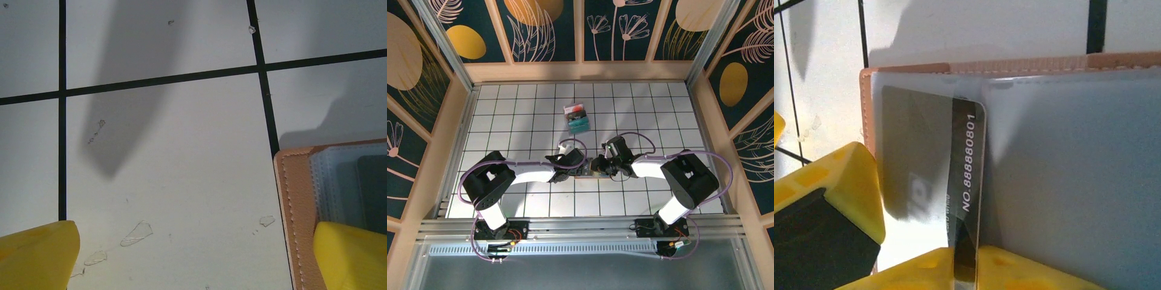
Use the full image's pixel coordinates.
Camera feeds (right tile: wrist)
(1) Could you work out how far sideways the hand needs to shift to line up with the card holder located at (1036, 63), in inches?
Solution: 0.7 inches to the right
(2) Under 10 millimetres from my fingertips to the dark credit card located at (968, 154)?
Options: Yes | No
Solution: No
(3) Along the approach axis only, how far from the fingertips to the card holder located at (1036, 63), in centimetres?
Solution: 1.3 centimetres
